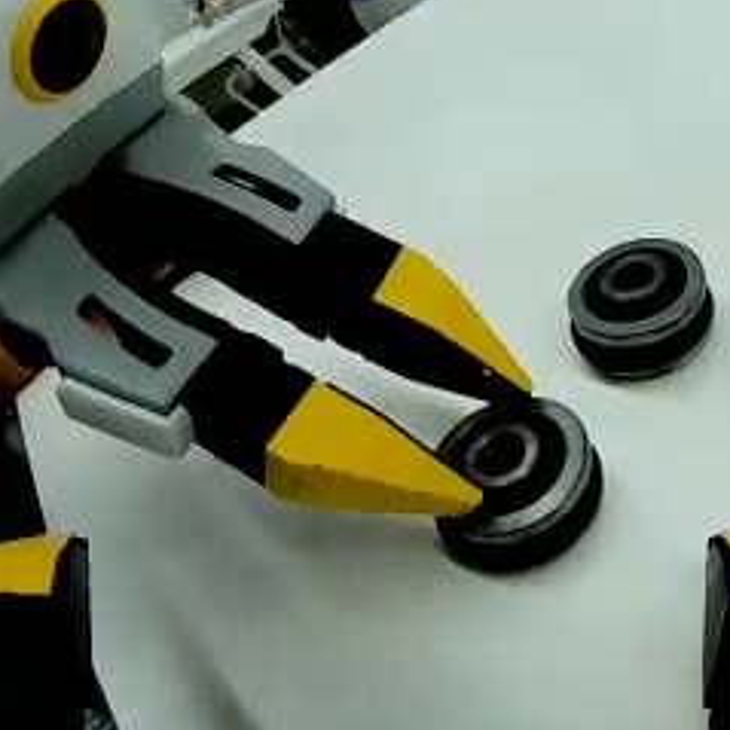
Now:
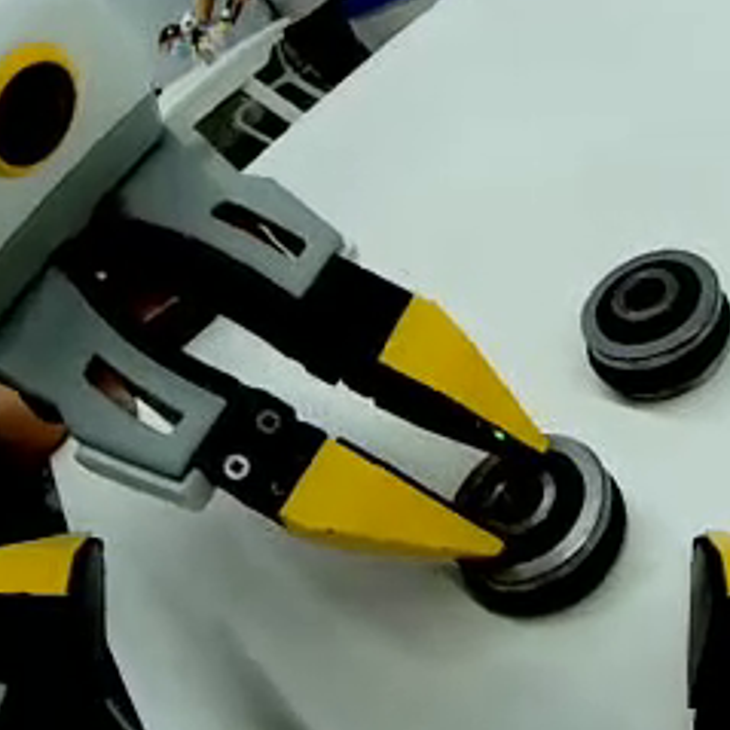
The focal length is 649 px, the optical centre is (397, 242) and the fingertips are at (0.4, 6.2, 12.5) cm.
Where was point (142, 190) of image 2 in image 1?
[143, 151]
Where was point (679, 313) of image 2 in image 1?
[665, 296]
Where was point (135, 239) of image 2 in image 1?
[135, 193]
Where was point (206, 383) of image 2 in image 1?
[197, 324]
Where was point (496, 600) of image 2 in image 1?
[470, 554]
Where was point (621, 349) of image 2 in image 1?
[605, 326]
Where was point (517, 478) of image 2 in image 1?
[502, 433]
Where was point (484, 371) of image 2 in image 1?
[476, 321]
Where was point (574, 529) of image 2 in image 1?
[553, 488]
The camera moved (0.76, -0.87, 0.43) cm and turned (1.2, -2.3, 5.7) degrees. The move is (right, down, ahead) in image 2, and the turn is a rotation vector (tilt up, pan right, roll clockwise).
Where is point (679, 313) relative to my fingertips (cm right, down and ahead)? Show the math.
In image 1: (665, 296)
Lens distortion: too large to triangulate
Estimated depth ≈ 15.8 cm
Right of the camera ≈ 7.4 cm
Down from the camera ≈ 1.9 cm
Offset = (right, down, depth) − fingertips = (7.4, 1.9, 15.8) − (0.4, 6.2, 12.5) = (7.0, -4.3, 3.3) cm
Between the fingers? no
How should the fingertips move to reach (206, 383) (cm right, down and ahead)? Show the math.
In image 1: (197, 324)
Lens distortion: too large to triangulate
Estimated depth ≈ 13.9 cm
Right of the camera ≈ -4.3 cm
Down from the camera ≈ 3.2 cm
Offset = (right, down, depth) − fingertips = (-4.3, 3.2, 13.9) − (0.4, 6.2, 12.5) = (-4.7, -3.0, 1.4) cm
Between the fingers? no
